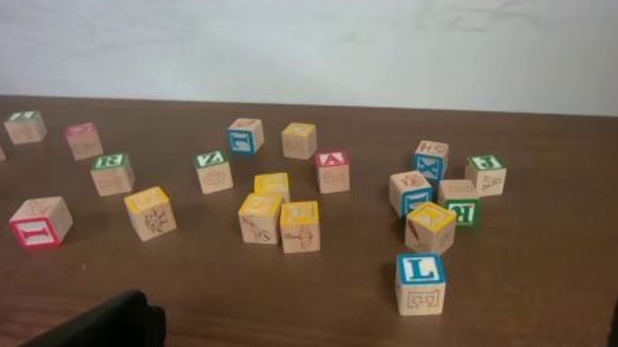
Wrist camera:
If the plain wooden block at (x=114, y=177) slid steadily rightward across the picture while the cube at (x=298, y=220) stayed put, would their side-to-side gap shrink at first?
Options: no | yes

yes

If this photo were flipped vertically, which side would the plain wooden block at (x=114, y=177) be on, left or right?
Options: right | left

left

